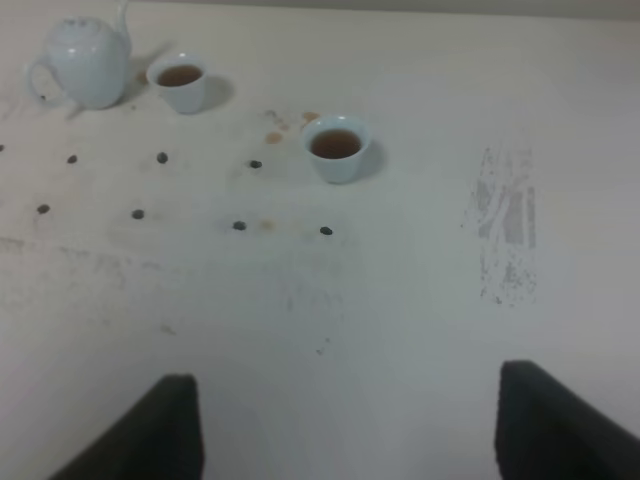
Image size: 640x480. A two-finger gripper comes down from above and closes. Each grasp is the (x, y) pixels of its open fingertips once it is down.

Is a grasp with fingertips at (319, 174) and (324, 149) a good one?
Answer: No

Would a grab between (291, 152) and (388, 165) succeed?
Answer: Yes

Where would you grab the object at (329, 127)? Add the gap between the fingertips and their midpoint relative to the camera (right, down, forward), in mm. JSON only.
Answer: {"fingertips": [[291, 166], [384, 158]], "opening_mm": 80, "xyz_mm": [13, -68, 522]}

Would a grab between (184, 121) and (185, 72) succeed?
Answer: Yes

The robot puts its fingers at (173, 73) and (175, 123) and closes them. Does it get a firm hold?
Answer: Yes

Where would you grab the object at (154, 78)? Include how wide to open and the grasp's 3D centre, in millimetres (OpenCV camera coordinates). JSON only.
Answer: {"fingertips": [[145, 105], [222, 86]], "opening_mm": 78, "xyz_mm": [-137, -144, 608]}

